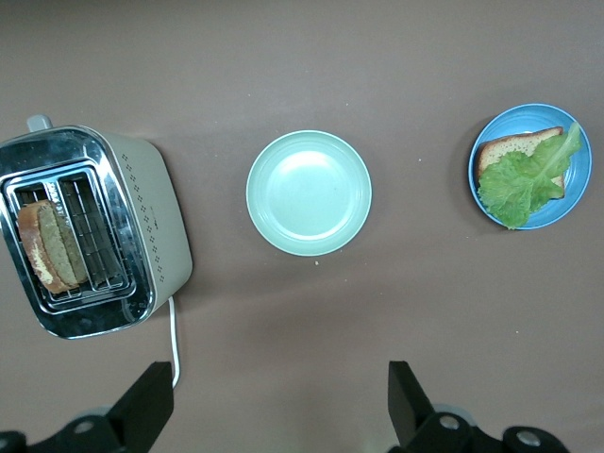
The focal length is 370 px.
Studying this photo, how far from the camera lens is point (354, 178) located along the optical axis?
584mm

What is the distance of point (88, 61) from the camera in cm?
56.6

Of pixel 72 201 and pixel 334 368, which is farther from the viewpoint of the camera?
pixel 334 368

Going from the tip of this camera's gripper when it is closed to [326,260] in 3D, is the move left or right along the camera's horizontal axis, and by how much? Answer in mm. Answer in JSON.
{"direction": "right", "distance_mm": 46}

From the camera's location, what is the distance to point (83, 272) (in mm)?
436

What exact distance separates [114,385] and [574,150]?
844 millimetres

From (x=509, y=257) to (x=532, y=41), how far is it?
349 mm

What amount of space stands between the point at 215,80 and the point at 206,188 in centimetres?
17.0

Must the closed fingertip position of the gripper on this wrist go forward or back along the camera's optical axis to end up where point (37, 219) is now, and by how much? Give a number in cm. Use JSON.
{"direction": "forward", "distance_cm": 21.8}

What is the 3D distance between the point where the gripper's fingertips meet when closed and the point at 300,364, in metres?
0.516

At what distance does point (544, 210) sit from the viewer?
0.600 metres

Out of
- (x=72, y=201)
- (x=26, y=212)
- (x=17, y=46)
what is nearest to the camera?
(x=26, y=212)

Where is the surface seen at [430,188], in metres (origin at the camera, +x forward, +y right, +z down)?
(0.605, 0.208, -0.070)

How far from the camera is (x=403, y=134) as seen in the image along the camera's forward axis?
0.591m

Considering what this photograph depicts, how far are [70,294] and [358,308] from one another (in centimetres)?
42.7

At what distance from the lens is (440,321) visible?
0.640m

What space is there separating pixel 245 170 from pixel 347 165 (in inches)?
6.49

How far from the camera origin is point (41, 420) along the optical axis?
658mm

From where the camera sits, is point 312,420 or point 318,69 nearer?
point 318,69

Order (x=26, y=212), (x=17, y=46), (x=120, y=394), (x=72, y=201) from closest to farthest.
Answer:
1. (x=26, y=212)
2. (x=72, y=201)
3. (x=17, y=46)
4. (x=120, y=394)

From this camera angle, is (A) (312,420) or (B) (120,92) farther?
(A) (312,420)

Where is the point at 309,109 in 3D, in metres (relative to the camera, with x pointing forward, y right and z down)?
(0.582, 0.006, -0.192)

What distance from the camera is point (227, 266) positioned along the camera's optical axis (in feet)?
2.032

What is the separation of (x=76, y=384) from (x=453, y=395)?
680 mm

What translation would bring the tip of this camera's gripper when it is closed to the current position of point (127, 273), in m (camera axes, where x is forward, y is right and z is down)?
(0.270, -0.201, -0.011)

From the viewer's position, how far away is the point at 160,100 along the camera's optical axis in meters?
0.576

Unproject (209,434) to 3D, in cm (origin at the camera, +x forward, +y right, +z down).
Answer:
(66.8, -17.7, 37.6)
